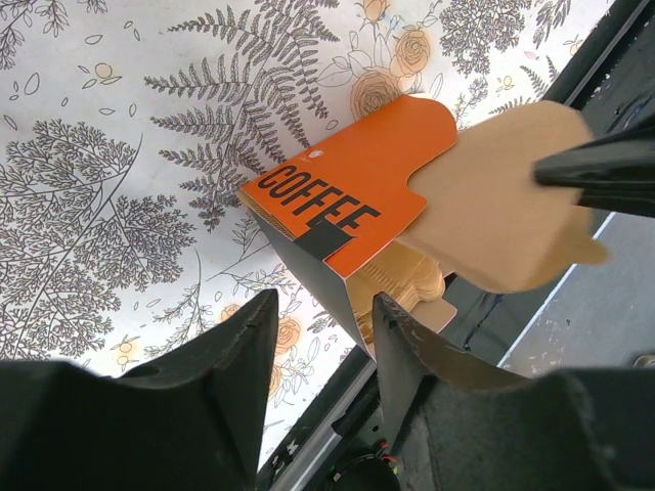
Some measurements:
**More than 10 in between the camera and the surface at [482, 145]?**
Nope

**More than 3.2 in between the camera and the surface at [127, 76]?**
Yep

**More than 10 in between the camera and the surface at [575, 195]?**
Nope

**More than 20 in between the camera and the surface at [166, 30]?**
Nope

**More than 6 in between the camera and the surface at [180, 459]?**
Nope

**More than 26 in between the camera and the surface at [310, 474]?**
Nope

